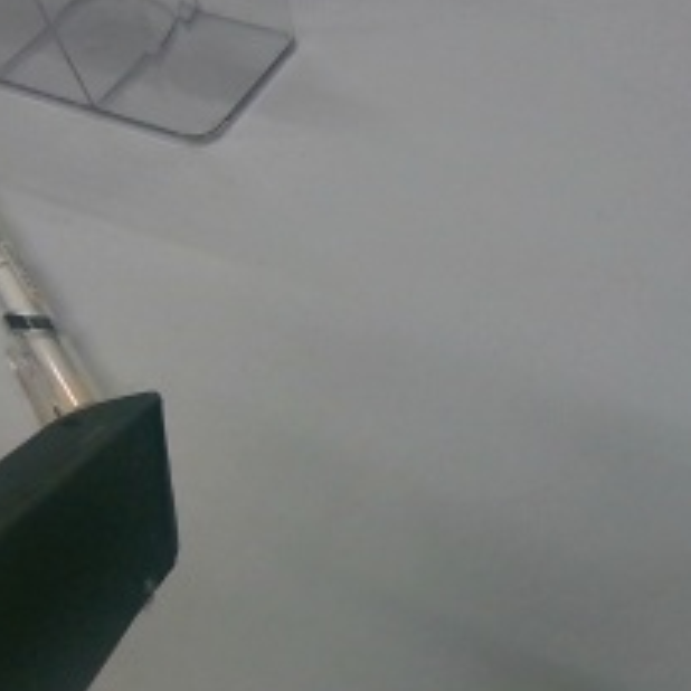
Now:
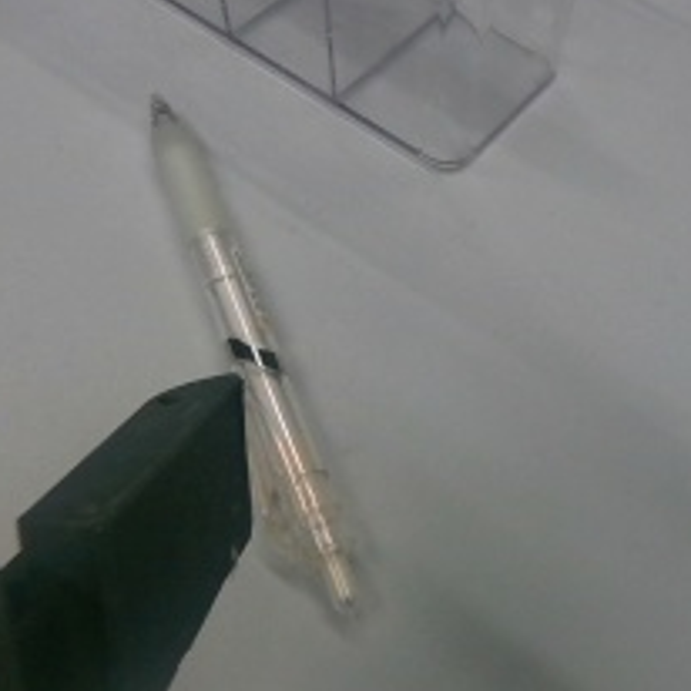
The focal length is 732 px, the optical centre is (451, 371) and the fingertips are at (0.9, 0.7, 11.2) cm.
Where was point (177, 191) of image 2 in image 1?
out of view
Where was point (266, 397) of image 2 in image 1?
[43, 358]
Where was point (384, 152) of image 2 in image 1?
[144, 140]
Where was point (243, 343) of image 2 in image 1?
[18, 315]
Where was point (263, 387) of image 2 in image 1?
[39, 349]
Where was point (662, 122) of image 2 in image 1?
[396, 59]
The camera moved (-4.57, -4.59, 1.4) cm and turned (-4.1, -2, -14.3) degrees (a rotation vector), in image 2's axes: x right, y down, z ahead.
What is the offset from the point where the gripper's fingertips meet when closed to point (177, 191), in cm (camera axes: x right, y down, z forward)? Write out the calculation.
Match in image 1: out of view, so can't triangulate
Depth by eye: about 19.0 cm
Right of the camera = (x - centre x) * depth / focal length = (177 - 451) * 19.0 / 732 = -7.1 cm
Down from the camera = (y - centre y) * depth / focal length = (191 - 371) * 19.0 / 732 = -4.7 cm
Offset = (right, down, depth) - fingertips = (-7.1, -4.7, 19.0) - (0.9, 0.7, 11.2) = (-8.0, -5.4, 7.8) cm
Between the fingers? no
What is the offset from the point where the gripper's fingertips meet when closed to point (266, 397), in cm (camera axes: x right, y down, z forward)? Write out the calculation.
Match in image 1: (43, 358)
Lens distortion: small
With the camera's turn undone = (43, 358) rotated by (4.1, 2, 14.3) degrees = (94, 210)
Disparity in y = 210 - 397 = -187 px
Pixels from centre = 210 - 371 = -161 px
Depth = (focal length * move down - pixels from centre * move ahead) / disparity = (732 * (-4.59) - (-161) * 1.4) / (-187) = (-3359.88 - (-225.4)) / (-187) = -3134.48 / (-187) = 16.8 cm
Right of the camera = (x - centre x) * depth / focal length = (266 - 451) * 16.8 / 732 = -4.2 cm
Down from the camera = (y - centre y) * depth / focal length = (397 - 371) * 16.8 / 732 = 0.6 cm
Offset = (right, down, depth) - fingertips = (-4.2, 0.6, 16.8) - (0.9, 0.7, 11.2) = (-5.1, -0.1, 5.6) cm
Between the fingers? no
